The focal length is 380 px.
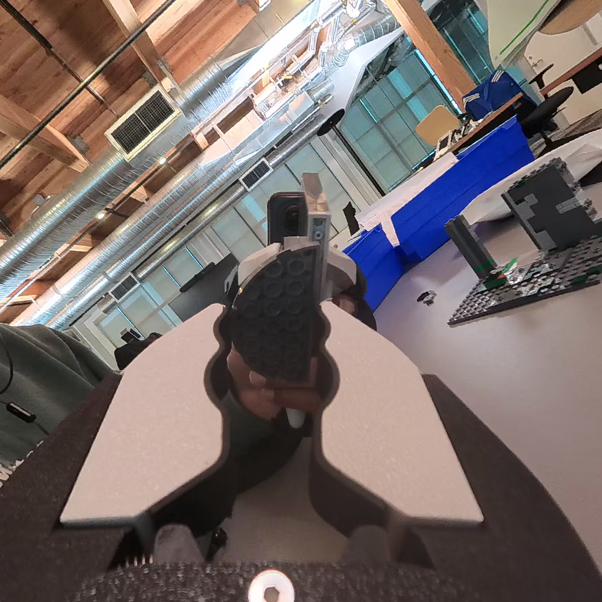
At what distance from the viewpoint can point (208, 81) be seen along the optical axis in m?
3.618

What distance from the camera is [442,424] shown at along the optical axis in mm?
81

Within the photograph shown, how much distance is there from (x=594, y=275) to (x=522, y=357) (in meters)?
0.084

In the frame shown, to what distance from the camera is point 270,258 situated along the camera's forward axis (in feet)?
0.425

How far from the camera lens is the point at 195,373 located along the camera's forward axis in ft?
0.296

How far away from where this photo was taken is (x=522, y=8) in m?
0.397

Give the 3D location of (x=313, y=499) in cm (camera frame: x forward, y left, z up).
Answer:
(7.4, -0.2, -4.1)

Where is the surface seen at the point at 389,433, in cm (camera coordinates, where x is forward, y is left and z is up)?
(7.7, -1.8, -2.8)

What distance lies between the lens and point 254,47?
12.123 feet

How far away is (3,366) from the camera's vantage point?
0.329 m

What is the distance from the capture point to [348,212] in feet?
12.864

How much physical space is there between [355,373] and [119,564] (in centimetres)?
6.3

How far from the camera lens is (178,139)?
3843 mm

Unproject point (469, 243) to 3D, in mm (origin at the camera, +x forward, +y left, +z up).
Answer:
(424, -177, 59)

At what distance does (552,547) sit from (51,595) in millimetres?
75

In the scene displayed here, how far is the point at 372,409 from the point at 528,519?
32 mm
